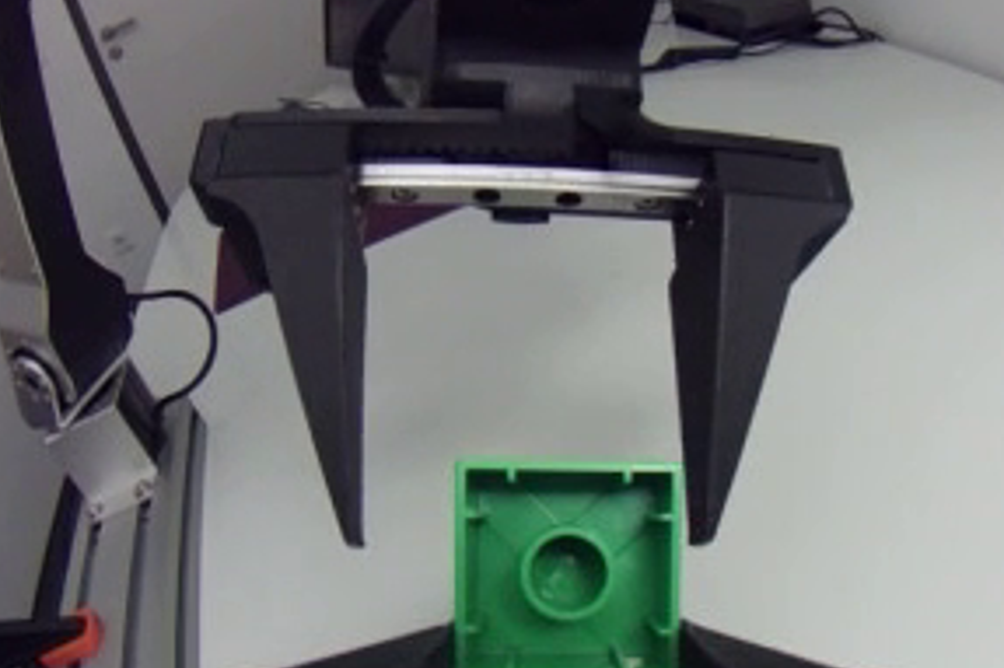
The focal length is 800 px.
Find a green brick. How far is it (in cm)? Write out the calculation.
Position in the image: (564, 526)
Edge pixels: (457, 571), (677, 577)
Span in pixels = sqrt((677 - 457)^2 + (577 - 571)^2) = 220 px
Physical span ≈ 3.1 cm
Depth = focal length * physical span / span in pixels = 800 * 3.1 / 220 = 11.3 cm
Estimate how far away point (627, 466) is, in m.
0.11
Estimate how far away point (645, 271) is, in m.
0.58
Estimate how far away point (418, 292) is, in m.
0.64
